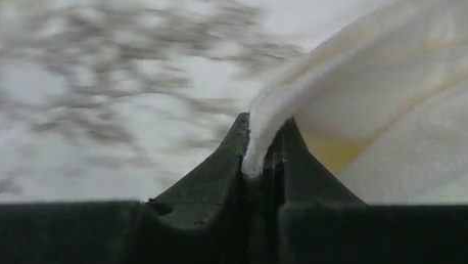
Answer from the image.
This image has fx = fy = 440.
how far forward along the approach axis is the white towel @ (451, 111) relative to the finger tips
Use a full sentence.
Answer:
In the gripper's forward direction, the gap from the tips to the white towel @ (451, 111) measures 7.8 centimeters.
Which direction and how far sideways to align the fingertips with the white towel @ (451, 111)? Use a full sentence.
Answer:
The side-to-side move that centers the gripper on the white towel @ (451, 111) is 11.3 centimeters right.
